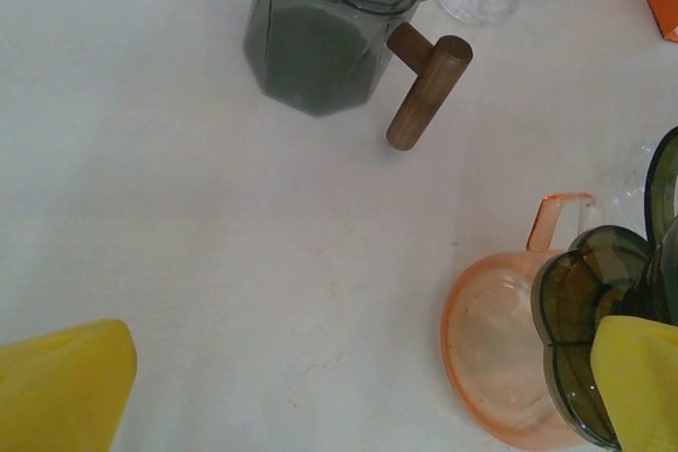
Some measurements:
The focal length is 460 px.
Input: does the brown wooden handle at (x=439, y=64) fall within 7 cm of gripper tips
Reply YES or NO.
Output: NO.
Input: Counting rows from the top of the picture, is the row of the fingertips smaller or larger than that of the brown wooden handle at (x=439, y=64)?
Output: Larger.
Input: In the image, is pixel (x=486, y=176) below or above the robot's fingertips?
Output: Above.
